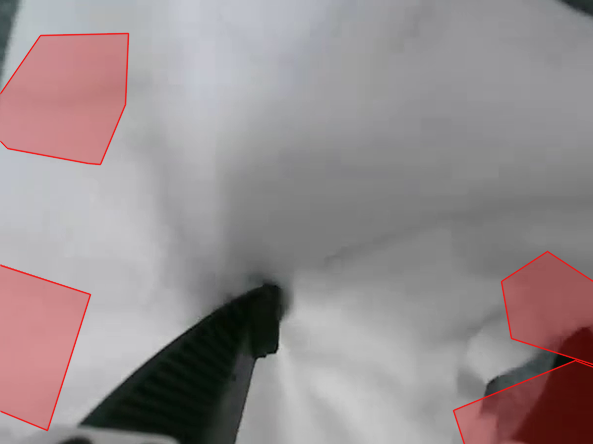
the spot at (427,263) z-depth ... 0.13m
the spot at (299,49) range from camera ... 0.11m
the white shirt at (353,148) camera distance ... 0.11m
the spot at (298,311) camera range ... 0.14m
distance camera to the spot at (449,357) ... 0.14m
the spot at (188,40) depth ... 0.11m
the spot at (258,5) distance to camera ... 0.10m
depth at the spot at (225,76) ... 0.11m
